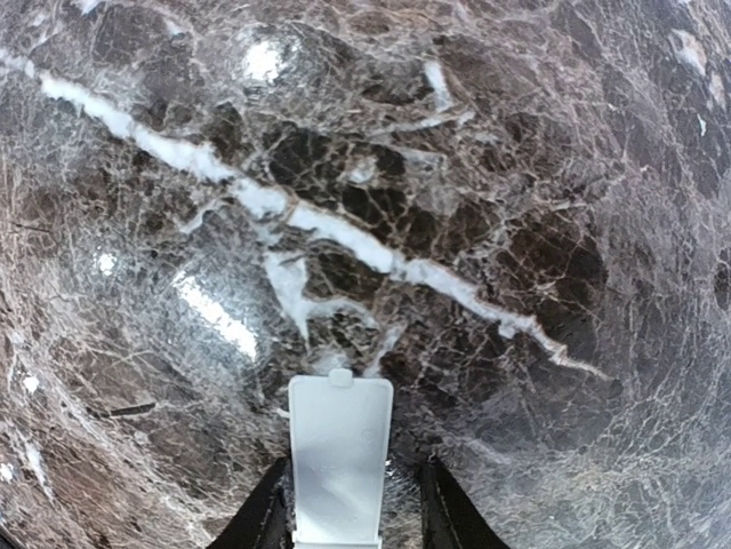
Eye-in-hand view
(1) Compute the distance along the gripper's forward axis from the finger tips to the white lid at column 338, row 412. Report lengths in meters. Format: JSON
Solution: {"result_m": 0.006}
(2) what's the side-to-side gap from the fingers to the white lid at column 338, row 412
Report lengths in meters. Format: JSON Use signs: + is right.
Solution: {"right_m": -0.004}
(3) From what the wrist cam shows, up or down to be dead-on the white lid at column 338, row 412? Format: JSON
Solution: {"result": "up"}
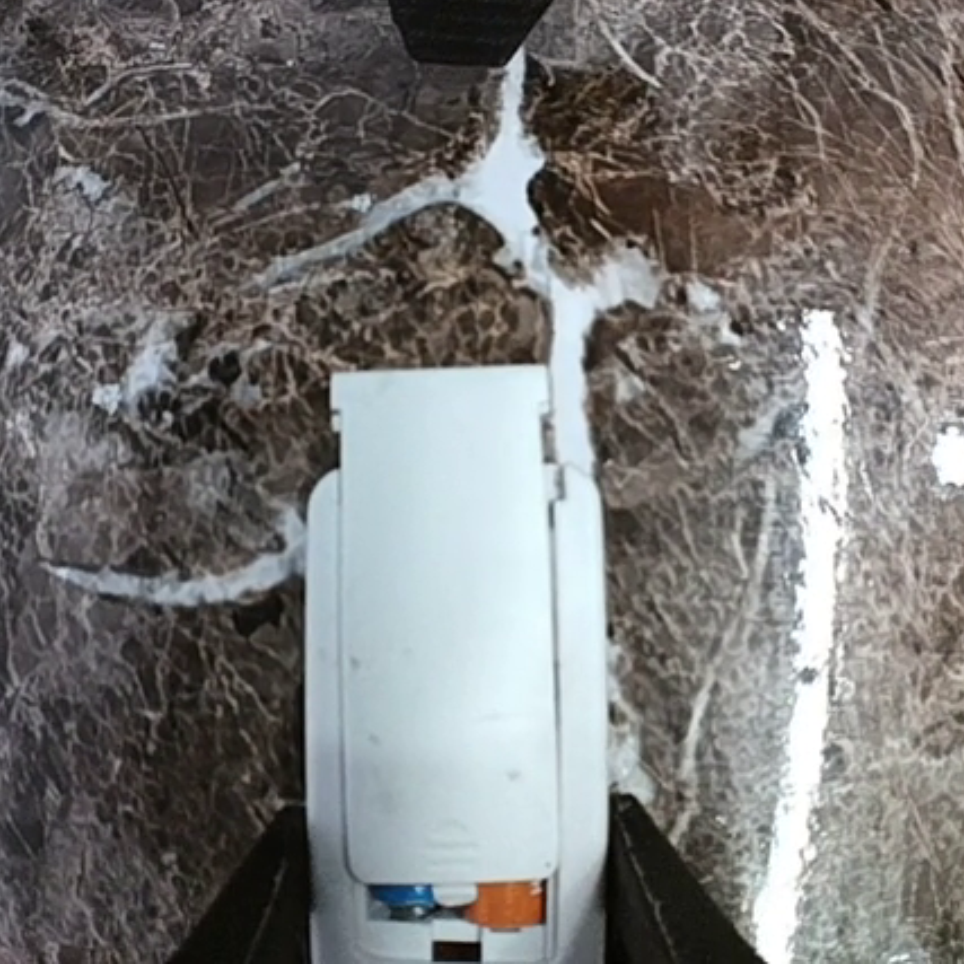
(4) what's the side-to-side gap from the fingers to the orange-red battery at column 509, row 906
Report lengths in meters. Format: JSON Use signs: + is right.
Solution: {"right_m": 0.005}
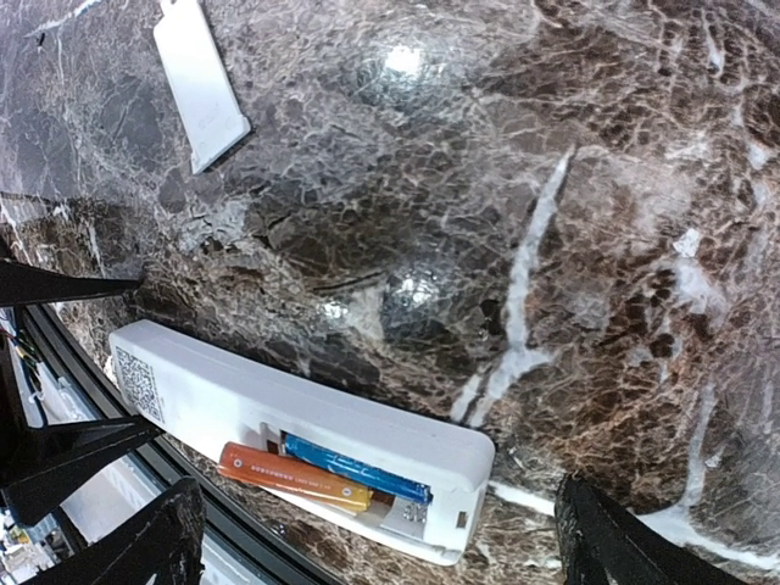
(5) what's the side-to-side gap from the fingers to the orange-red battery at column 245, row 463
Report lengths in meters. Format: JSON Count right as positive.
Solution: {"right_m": -0.037}
